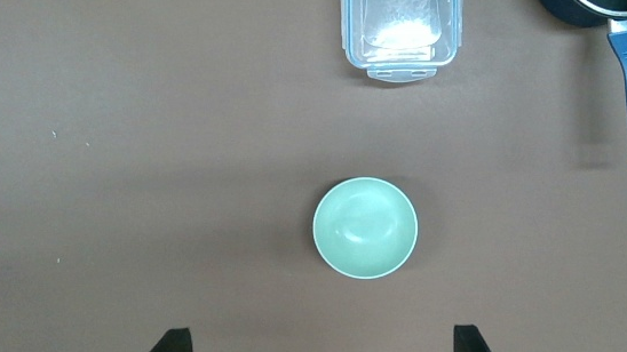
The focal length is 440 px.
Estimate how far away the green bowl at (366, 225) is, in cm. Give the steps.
Physical span ≈ 13.9 cm
Edge pixels: (314, 228), (417, 228)
Apparent span = 417 - 314 = 103 px
Depth = focal length * physical span / apparent span = 440 * 13.9 / 103 = 59.4 cm
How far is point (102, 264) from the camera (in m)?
0.636
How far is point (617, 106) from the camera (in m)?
0.587
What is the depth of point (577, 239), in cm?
61.0
